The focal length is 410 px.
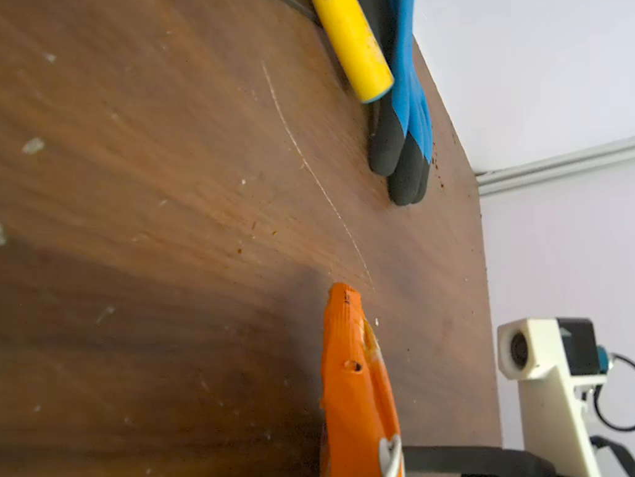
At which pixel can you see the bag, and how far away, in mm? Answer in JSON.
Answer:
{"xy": [347, 382], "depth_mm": 128}

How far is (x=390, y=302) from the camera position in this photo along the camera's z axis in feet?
0.959

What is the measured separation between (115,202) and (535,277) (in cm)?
67.3

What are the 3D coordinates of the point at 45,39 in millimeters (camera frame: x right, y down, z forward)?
(-67, -46, 118)

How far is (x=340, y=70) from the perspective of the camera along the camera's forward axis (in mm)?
272

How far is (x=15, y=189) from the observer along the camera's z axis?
0.106 metres

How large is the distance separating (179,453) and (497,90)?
622 millimetres

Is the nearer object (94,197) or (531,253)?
(94,197)

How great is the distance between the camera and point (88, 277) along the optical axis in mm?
116

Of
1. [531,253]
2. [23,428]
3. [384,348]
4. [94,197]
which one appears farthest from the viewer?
[531,253]

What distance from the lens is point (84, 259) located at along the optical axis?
116 mm

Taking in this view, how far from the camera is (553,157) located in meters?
0.683

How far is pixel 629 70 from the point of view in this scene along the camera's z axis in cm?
53.2

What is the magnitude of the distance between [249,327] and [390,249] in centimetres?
16.4

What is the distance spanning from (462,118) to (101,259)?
2.092ft

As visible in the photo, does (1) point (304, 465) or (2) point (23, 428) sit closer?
(2) point (23, 428)

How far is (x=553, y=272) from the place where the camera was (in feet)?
2.078

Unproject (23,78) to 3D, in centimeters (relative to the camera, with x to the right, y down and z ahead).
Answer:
(-6.9, -3.5, 11.2)
